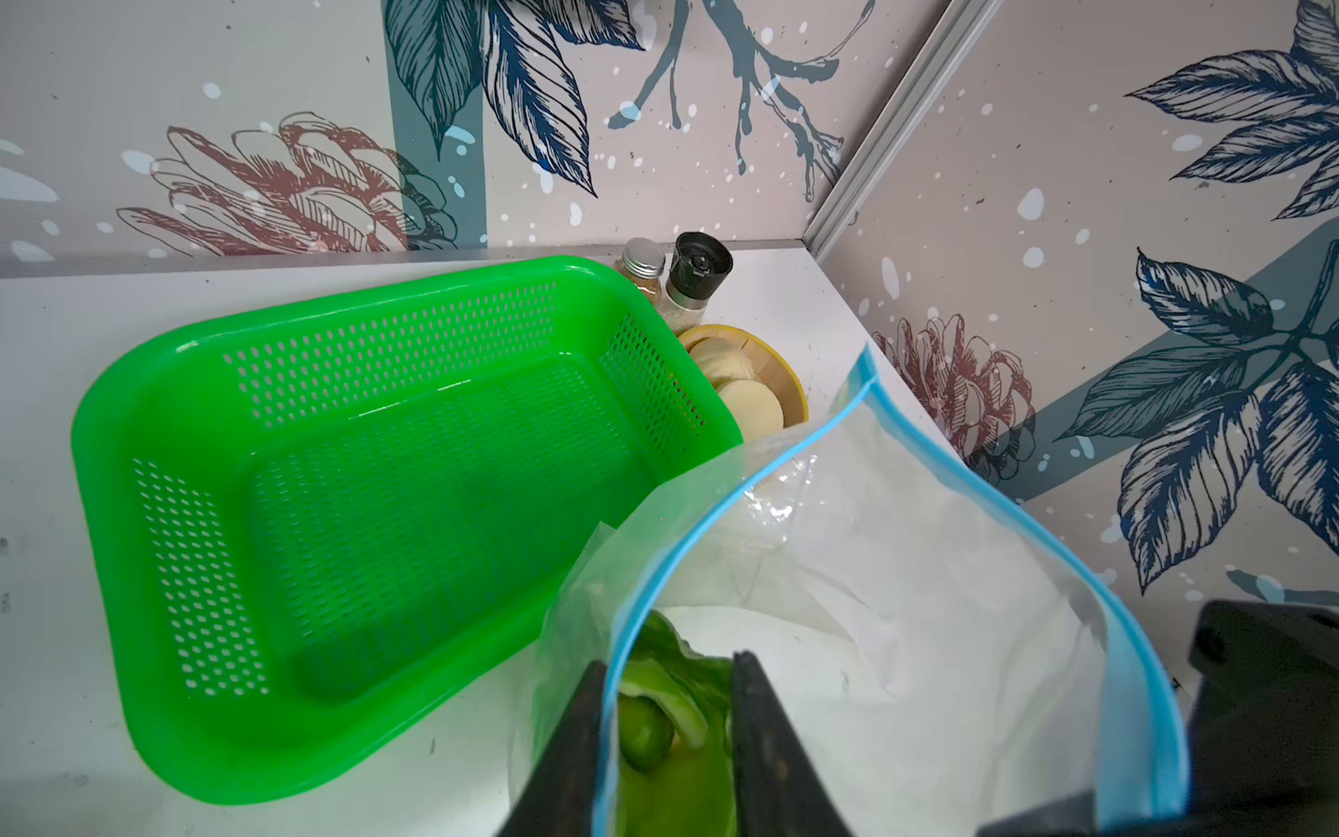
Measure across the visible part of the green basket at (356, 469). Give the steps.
True size ≈ 26.7 cm
Edge pixels: (246, 313), (492, 665)
Apparent size = √((492 - 246)² + (665 - 313)²) = 429 px
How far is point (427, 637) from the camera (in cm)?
33.2
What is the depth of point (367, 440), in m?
0.39
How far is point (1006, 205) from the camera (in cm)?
61.8
